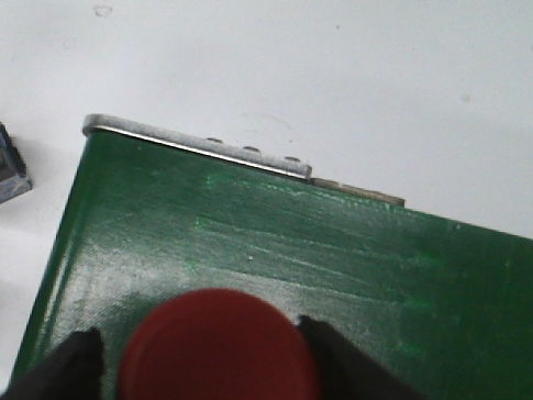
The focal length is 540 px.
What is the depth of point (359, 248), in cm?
17.8
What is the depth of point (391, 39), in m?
0.266
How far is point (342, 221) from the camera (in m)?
0.180
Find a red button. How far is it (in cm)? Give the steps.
Pixel: (219, 384)
Edges: (118, 396), (320, 396)
Apparent size = 320 − 118 = 202 px
Actual size ≈ 3.8 cm
Depth = focal length × actual size ÷ apparent size = 540 × 3.8 ÷ 202 = 10.2 cm
